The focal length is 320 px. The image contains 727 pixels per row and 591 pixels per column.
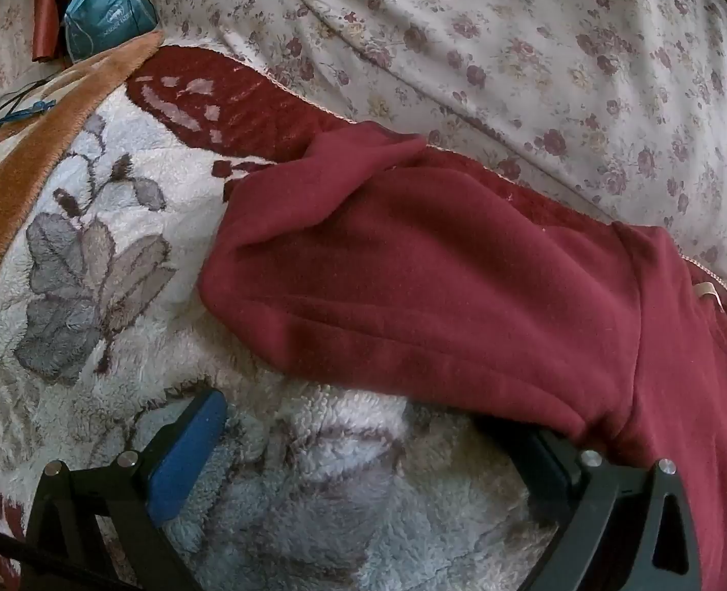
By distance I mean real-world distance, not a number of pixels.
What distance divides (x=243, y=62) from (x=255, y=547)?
398 mm

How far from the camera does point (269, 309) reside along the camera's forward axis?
0.106 m

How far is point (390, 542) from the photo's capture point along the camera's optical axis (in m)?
0.072

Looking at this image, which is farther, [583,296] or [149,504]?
[583,296]

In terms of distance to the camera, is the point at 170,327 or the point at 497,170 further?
the point at 497,170

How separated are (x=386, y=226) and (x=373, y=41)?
9.47 inches

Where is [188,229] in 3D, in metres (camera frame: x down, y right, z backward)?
(-0.045, -0.118, -0.185)

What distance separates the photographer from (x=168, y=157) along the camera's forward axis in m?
0.185

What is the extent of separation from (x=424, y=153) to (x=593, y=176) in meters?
0.172

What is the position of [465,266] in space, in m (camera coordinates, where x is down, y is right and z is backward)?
(-0.012, 0.042, -0.124)

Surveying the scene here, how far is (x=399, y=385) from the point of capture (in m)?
0.093

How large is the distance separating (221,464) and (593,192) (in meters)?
0.350

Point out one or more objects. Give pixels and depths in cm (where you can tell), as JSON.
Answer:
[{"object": "plush blanket", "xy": [123, 242], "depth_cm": 16.3}, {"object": "rose-print sheet", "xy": [543, 47]}, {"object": "small cream tag", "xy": [706, 290]}]

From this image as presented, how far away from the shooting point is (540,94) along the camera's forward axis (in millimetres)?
214

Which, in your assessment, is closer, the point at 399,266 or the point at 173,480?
the point at 173,480

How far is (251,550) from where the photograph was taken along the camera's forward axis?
63 millimetres

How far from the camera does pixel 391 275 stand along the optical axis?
0.118 meters

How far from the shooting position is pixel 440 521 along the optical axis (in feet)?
0.250
